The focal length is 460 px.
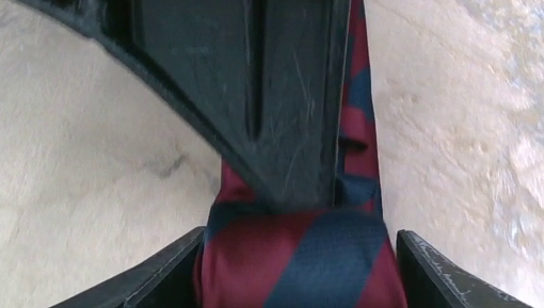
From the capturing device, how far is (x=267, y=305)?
0.10 metres

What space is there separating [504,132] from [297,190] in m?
0.10

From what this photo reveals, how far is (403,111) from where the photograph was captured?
18.3cm

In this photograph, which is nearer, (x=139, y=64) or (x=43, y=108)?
(x=139, y=64)

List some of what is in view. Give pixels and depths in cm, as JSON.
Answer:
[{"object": "short roll", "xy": [302, 303], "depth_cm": 10.0}]

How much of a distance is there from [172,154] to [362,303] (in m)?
0.10

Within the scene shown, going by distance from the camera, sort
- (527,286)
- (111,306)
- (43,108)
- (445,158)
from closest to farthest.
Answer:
1. (111,306)
2. (527,286)
3. (445,158)
4. (43,108)

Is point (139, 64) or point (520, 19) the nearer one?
point (139, 64)

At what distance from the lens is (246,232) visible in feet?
0.38

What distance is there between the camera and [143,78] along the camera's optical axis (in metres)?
0.12

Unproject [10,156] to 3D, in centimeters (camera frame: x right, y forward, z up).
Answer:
(-9.4, 17.9, -0.1)

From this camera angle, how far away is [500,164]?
167 millimetres

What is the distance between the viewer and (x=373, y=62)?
0.647ft

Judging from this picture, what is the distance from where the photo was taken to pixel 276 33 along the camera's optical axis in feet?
0.38

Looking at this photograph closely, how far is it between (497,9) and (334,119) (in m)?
0.15

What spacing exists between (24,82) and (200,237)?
0.368ft

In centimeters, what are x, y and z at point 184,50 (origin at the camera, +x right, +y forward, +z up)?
(-2.2, 12.1, 2.6)

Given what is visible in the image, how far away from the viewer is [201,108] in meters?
0.13
